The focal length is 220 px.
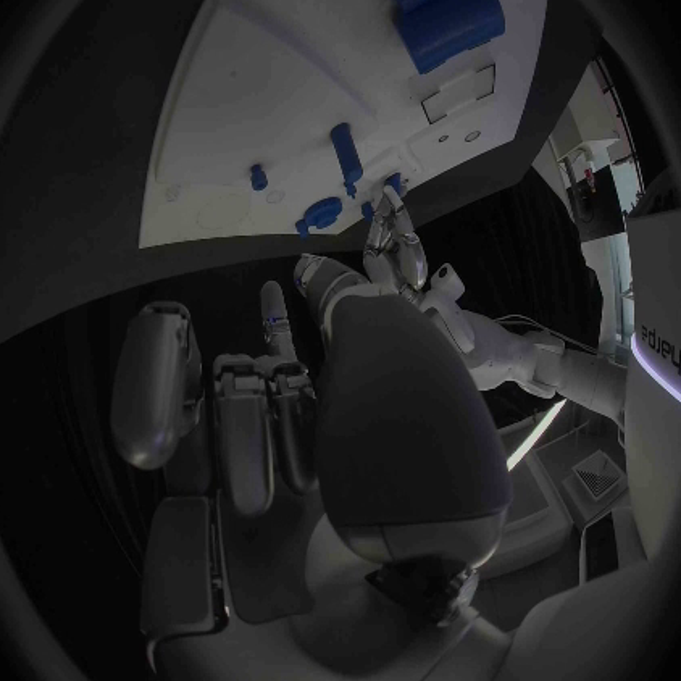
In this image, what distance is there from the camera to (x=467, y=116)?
167mm

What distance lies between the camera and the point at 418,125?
0.592ft

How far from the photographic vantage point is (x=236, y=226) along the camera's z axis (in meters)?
0.241

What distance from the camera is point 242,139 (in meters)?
0.110

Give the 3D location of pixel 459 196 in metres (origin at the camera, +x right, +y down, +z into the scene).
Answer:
(0.332, -0.315, 0.500)

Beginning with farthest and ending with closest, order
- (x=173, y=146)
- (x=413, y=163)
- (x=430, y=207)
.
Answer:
(x=430, y=207) → (x=413, y=163) → (x=173, y=146)

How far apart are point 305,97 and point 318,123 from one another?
0.027 m

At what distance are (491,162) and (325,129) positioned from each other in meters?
0.401

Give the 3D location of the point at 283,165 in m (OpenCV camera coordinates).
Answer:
(-0.048, -0.120, 0.158)

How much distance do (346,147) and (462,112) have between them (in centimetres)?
14.6

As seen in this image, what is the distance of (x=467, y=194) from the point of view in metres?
0.509

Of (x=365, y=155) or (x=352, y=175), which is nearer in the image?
(x=352, y=175)

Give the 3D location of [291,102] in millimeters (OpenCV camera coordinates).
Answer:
(-29, -119, 101)

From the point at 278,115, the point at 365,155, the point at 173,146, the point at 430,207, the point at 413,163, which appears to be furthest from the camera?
the point at 430,207

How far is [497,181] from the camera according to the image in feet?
1.487

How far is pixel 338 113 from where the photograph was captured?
0.126 meters

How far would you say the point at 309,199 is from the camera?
0.263 metres

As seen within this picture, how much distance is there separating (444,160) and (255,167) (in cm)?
28.5

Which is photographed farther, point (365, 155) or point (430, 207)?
point (430, 207)

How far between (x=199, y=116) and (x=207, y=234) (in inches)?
6.57

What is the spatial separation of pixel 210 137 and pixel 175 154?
0.078 ft

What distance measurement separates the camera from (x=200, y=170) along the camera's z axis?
0.113 metres

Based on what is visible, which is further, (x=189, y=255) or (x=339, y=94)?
(x=189, y=255)
